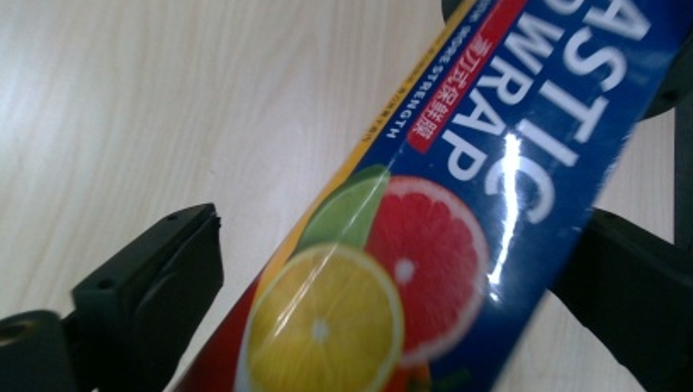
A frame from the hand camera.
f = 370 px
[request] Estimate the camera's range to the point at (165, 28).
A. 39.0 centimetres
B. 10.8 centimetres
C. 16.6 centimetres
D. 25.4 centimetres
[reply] D
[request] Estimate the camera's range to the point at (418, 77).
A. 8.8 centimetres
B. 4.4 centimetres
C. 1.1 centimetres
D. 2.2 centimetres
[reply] A
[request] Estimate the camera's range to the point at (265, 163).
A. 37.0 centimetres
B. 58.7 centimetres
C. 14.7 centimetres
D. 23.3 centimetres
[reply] D
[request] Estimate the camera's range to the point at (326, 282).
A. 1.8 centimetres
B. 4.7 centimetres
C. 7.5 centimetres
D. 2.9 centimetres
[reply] C
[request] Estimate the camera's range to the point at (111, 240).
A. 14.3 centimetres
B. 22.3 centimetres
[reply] B
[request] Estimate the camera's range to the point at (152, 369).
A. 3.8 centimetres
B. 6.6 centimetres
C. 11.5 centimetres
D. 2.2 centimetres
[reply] B
